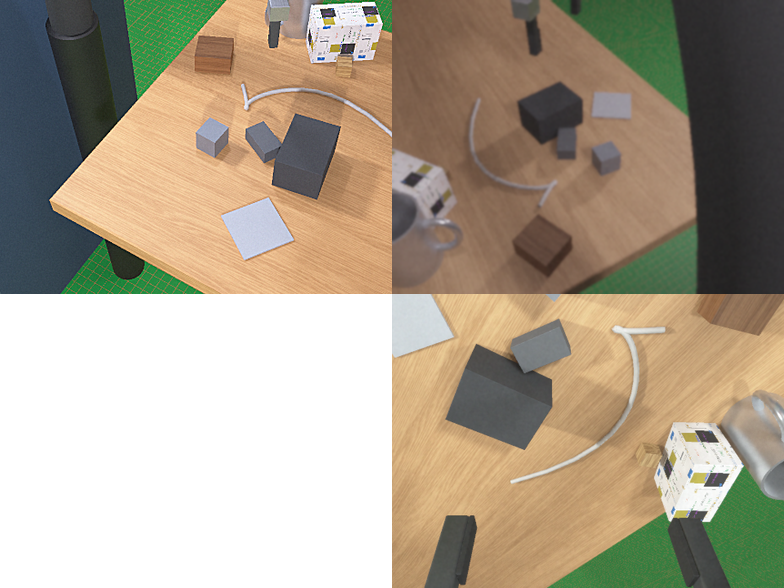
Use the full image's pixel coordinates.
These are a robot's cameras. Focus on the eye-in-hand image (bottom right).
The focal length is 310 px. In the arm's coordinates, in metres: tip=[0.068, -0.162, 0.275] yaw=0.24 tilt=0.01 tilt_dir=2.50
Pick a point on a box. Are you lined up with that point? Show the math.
Box: at (500, 399)
Where the gripper would land: (561, 344)
Offset right in the picture ≈ -0.058 m
Offset up in the picture ≈ -0.042 m
Picture right, in the arm's axes = (cos(yaw), sin(yaw)) = (cos(0.24), sin(0.24)) = (0.971, 0.238)
Picture up, in the arm's axes = (-sin(yaw), cos(yaw)) = (-0.238, 0.971)
Move = offset right × picture right + offset up × picture up = -0.058 × (0.971, 0.238) + (-0.042) × (-0.238, 0.971) = (-0.046, -0.055) m
New position = tip + move = (0.068, -0.162) + (-0.046, -0.055) = (0.022, -0.217) m
Length of the move = √((-0.046)² + (-0.055)²) = 0.072 m
Lined up (within 0.02 m)? 0.072 ≥ 0.02, so no
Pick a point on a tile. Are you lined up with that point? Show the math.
Tile: at (405, 320)
Where the gripper would land: (561, 344)
Offset right in the picture ≈ -0.153 m
Offset up in the picture ≈ 0.013 m
Picture right, in the arm's axes = (cos(yaw), sin(yaw)) = (cos(0.24), sin(0.24)) = (0.971, 0.238)
Picture up, in the arm's axes = (-sin(yaw), cos(yaw)) = (-0.238, 0.971)
Move = offset right × picture right + offset up × picture up = -0.153 × (0.971, 0.238) + 0.013 × (-0.238, 0.971) = (-0.152, -0.024) m
New position = tip + move = (0.068, -0.162) + (-0.152, -0.024) = (-0.084, -0.186) m
Length of the move = √((-0.152)² + (-0.024)²) = 0.154 m
Lined up (within 0.02 m)? 0.154 ≥ 0.02, so no
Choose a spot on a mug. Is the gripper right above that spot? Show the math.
Mug: at (770, 444)
Where the gripper would land: (561, 344)
Offset right in the picture ≈ 0.212 m
Offset up in the picture ≈ -0.078 m
Picture right, in the arm's axes = (cos(yaw), sin(yaw)) = (cos(0.24), sin(0.24)) = (0.971, 0.238)
Picture up, in the arm's axes = (-sin(yaw), cos(yaw)) = (-0.238, 0.971)
Move = offset right × picture right + offset up × picture up = 0.212 × (0.971, 0.238) + (-0.078) × (-0.238, 0.971) = (0.224, -0.025) m
New position = tip + move = (0.068, -0.162) + (0.224, -0.025) = (0.292, -0.187) m
Length of the move = √(0.224² + (-0.025)²) = 0.225 m
Lined up (within 0.02 m)? 0.225 ≥ 0.02, so no
